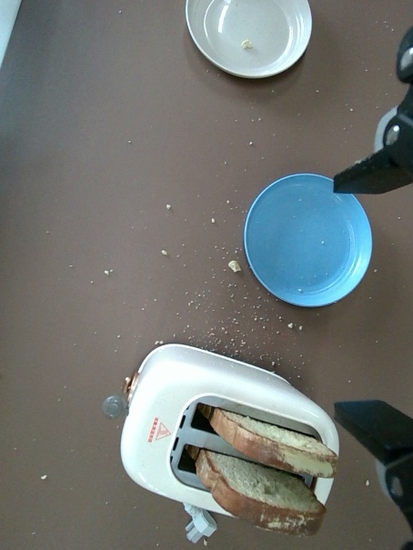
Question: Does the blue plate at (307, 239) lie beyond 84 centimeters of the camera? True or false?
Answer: False

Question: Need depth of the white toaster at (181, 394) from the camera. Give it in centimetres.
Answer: 34.2

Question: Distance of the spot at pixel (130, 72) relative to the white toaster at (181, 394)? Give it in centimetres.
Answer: 46.7

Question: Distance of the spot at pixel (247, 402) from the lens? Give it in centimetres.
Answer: 34.9

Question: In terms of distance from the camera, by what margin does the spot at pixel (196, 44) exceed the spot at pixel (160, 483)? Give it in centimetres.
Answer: 18.6

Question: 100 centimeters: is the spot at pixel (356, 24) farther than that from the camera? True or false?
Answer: False

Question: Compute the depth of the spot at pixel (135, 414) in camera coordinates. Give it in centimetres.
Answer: 34.0

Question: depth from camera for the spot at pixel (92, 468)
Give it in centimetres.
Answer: 47.6

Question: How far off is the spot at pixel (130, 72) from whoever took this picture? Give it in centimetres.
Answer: 52.4

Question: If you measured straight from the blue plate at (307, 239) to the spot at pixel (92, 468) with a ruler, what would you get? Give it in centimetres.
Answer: 44.7

